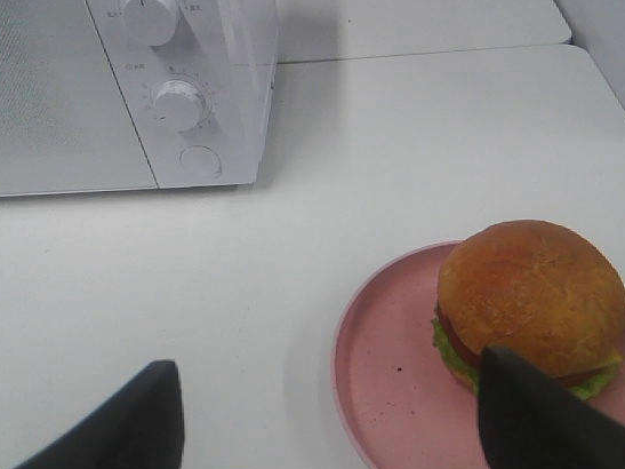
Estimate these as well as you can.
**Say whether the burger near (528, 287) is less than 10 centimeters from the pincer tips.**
No

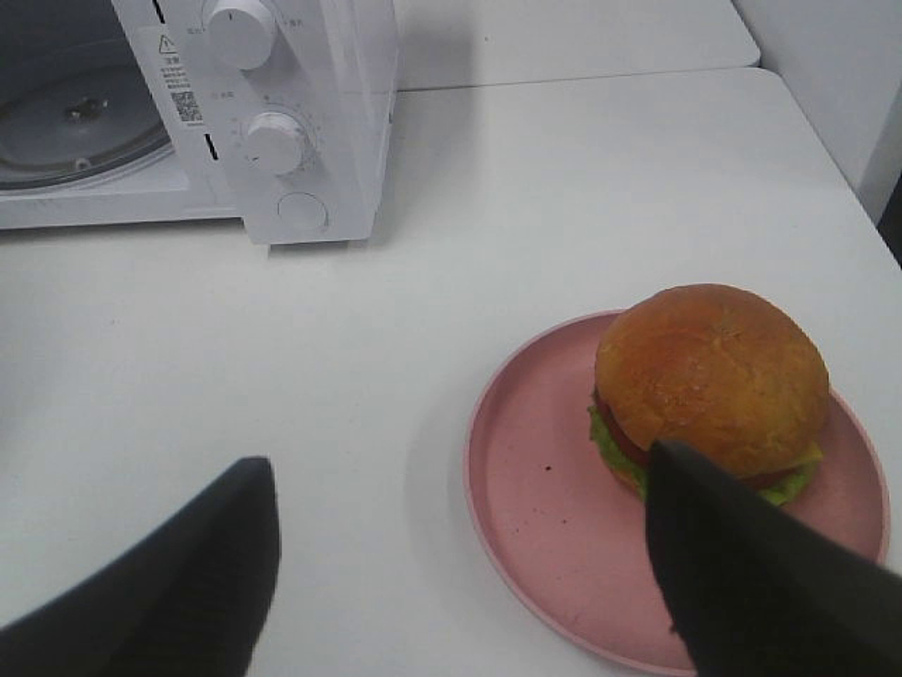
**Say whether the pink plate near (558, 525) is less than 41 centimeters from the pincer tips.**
Yes

